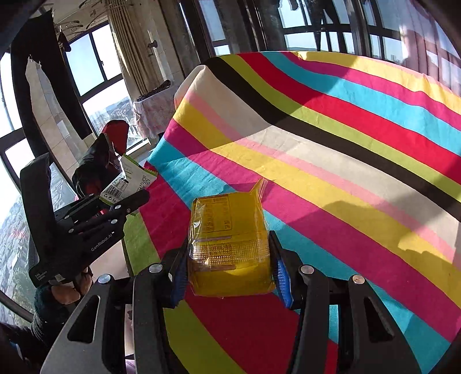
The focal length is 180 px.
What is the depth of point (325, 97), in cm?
32.2
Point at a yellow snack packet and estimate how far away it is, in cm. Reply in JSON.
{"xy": [229, 244], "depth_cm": 9.7}
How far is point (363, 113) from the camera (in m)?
0.269
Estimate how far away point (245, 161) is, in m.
0.289
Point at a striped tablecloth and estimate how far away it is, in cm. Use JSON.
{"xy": [331, 161], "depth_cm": 24.1}
